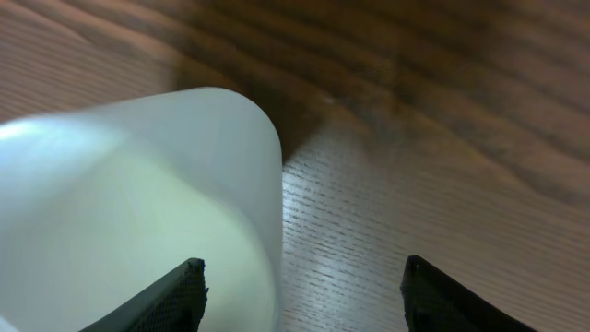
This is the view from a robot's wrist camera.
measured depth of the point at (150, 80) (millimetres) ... 138
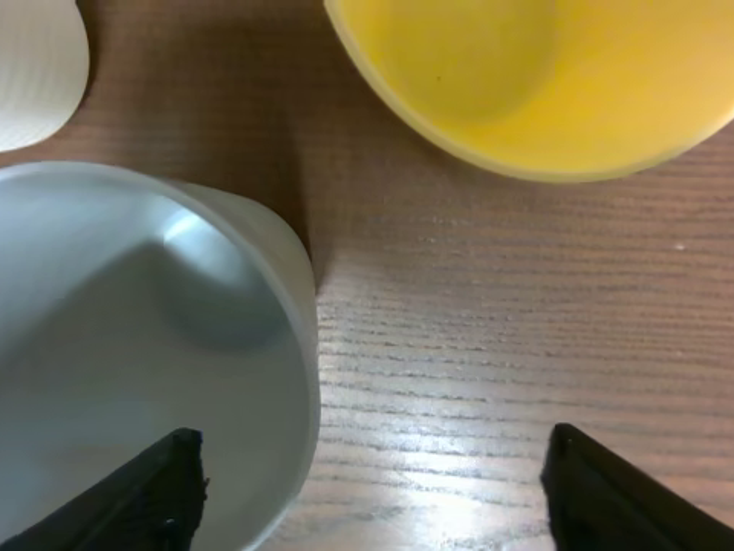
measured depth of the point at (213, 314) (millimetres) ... 164
